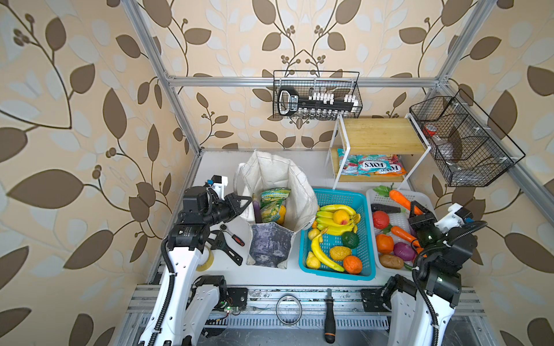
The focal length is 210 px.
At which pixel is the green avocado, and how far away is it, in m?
(350, 240), 0.831 m
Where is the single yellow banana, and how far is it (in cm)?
(315, 245), 80.5 cm
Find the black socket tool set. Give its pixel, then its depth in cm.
(320, 105), 84.3 cm
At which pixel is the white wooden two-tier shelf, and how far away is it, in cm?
(363, 150), 76.2 cm
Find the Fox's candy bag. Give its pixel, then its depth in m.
(370, 165), 0.882 m
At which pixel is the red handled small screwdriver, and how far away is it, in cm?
(234, 237), 89.3 cm
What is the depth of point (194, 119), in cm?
111.8
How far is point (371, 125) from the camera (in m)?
0.860
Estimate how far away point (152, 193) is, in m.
0.883
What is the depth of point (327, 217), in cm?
91.1
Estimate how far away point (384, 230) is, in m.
0.907
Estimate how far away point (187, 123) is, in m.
1.120
